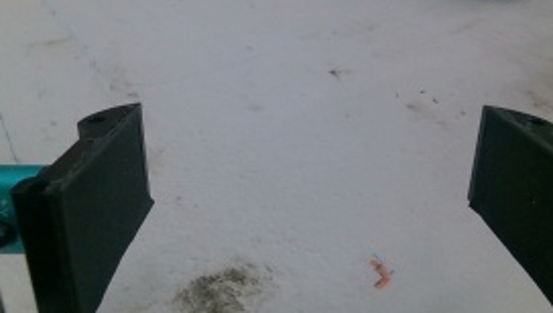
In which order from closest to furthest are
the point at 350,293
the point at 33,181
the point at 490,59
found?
the point at 33,181, the point at 350,293, the point at 490,59

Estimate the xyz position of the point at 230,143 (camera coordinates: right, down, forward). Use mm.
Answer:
(-21, -6, 204)

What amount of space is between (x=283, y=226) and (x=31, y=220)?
0.110m

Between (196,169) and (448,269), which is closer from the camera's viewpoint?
(448,269)

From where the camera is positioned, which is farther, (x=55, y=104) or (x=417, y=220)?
(x=55, y=104)

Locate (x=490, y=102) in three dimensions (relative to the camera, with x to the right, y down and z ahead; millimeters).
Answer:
(119, -30, 245)

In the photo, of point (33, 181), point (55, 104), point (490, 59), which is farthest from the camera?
point (490, 59)

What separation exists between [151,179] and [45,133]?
62mm

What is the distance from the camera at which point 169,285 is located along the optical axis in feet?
0.481

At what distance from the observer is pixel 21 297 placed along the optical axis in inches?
5.14

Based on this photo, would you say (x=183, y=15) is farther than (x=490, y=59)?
Yes

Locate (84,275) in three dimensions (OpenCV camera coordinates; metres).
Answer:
(-0.032, 0.020, 0.074)

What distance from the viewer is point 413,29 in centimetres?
31.6

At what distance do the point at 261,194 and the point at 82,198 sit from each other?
11.1 cm

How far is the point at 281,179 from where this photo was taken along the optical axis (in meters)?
0.188

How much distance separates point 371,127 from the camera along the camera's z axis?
0.724 ft

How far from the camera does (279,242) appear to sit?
0.163m

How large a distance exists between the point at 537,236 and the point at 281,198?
0.107m

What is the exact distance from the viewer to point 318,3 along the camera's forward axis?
0.346 meters

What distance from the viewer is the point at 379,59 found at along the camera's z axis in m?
0.276

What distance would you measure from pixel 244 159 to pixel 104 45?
0.460ft

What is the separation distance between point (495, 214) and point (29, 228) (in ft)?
0.304

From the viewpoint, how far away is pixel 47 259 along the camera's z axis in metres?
0.070
